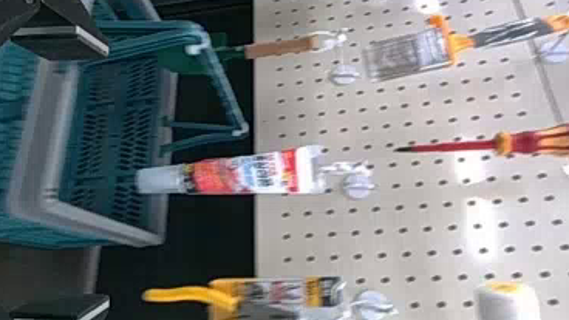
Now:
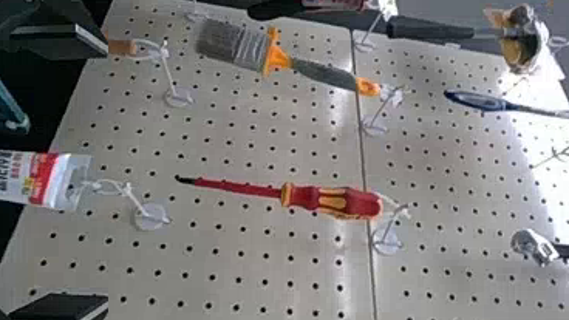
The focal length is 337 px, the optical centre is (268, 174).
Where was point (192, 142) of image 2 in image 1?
[370, 113]
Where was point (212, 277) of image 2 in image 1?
[427, 229]
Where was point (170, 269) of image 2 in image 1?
[390, 227]
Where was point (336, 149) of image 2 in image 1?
[514, 86]
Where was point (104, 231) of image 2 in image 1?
[323, 204]
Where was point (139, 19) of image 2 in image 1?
[284, 10]
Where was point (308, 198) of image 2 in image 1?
[526, 143]
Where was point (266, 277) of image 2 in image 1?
[476, 222]
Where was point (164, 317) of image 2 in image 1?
[395, 267]
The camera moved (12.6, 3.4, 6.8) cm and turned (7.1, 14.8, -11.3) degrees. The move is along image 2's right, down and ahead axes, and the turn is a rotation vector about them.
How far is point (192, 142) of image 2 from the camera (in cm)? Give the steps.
In image 1: (370, 113)
Lens distortion: small
With the camera's turn undone = (370, 113) rotated by (-7.1, -14.8, 11.3) degrees = (285, 169)
Parallax in x = 285 - 192 = 93 px
Pixels from centre = 285 - 268 = 17 px
Depth = (focal length * move right - pixels from centre * move ahead) / parallax = (337 * 12.6 - 17 * 6.8) / 93 = (4246.2 - 115.6) / 93 = 4130.6 / 93 = 44.4 cm
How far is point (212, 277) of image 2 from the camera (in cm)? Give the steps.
In image 1: (427, 229)
Lens distortion: small
With the camera's turn undone = (427, 229) rotated by (-7.1, -14.8, 11.3) degrees = (317, 288)
Parallax in x = 317 - 212 = 105 px
Pixels from centre = 317 - 268 = 49 px
Depth = (focal length * move right - pixels from centre * move ahead) / parallax = (337 * 12.6 - 49 * 6.8) / 105 = (4246.2 - 333.2) / 105 = 3913 / 105 = 37.3 cm
